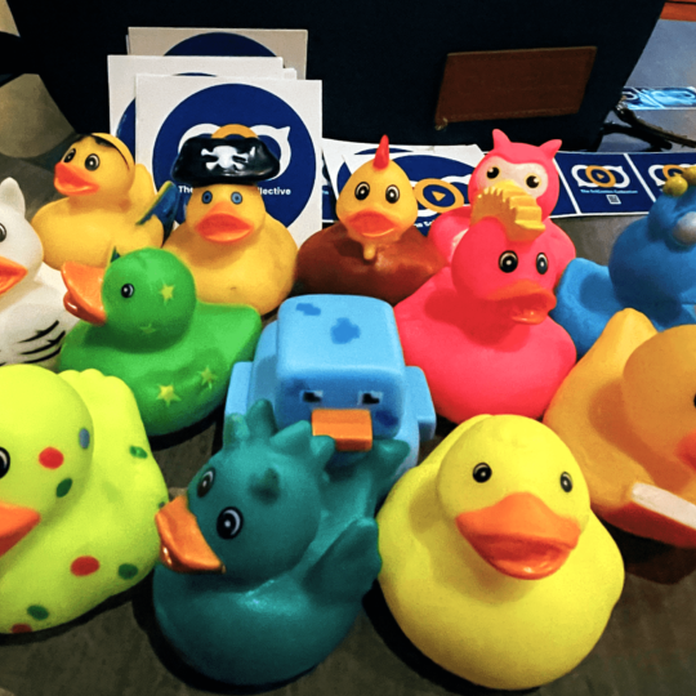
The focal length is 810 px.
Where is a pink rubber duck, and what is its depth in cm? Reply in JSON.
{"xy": [491, 316], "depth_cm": 20.0}
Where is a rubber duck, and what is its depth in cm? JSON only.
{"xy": [268, 552], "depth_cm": 14.0}
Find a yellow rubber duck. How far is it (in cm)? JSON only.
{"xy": [499, 554], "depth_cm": 14.0}
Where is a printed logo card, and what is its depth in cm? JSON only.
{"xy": [250, 111], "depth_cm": 26.1}
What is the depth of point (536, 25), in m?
0.294
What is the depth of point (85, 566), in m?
0.155
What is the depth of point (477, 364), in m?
0.198
